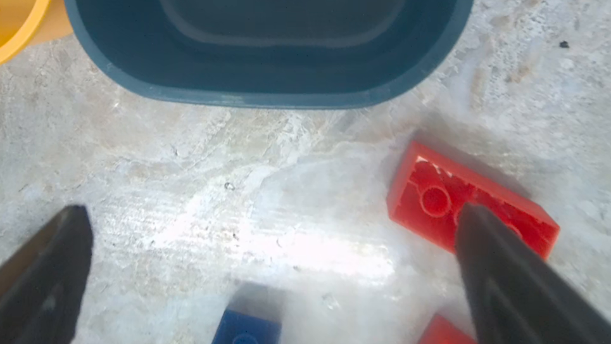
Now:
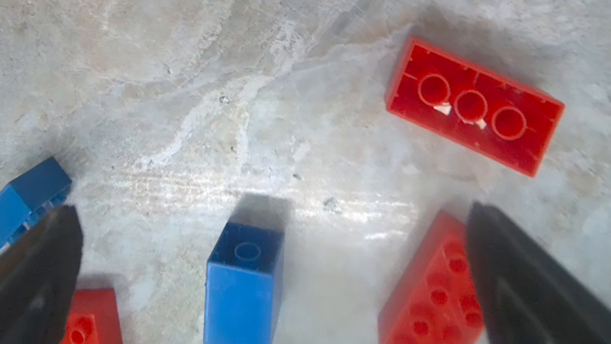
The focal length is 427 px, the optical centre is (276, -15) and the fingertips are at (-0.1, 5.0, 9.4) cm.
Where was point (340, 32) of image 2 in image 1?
[346, 129]
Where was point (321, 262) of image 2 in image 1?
out of view
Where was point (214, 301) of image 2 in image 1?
out of view
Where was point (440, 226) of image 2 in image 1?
[436, 330]
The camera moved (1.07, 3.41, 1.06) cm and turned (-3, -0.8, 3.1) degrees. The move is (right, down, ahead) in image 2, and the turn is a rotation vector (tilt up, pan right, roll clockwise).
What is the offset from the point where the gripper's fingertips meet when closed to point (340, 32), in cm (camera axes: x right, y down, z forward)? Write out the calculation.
In image 1: (346, 129)
Lens distortion: small, but non-square pixels can throw off triangulation
Estimated depth ≈ 21.2 cm
Right of the camera = (x - centre x) · depth / focal length = (340 - 276) · 21.2 / 427 = 3.2 cm
Down from the camera = (y - centre y) · depth / focal length = (32 - (-15)) · 21.2 / 427 = 2.3 cm
Offset = (right, down, depth) - fingertips = (3.2, 2.3, 21.2) - (-0.1, 5.0, 9.4) = (3.3, -2.7, 11.8) cm
Between the fingers? no
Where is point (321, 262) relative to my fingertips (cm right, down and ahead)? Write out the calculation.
In image 1: out of view, so can't triangulate
Estimated depth ≈ 21.9 cm
Right of the camera ≈ 2.3 cm
Down from the camera ≈ 13.3 cm
Offset = (right, down, depth) - fingertips = (2.3, 13.3, 21.9) - (-0.1, 5.0, 9.4) = (2.4, 8.3, 12.5) cm
Between the fingers? no
